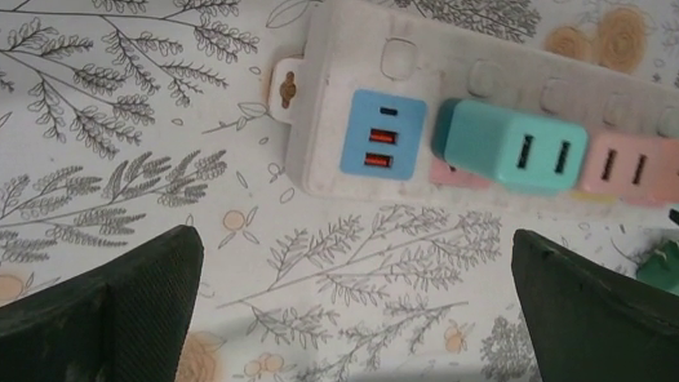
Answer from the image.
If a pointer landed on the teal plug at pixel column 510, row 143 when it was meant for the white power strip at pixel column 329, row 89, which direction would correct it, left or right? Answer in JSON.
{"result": "left"}
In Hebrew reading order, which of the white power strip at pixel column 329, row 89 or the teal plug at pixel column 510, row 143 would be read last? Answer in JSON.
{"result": "the white power strip"}
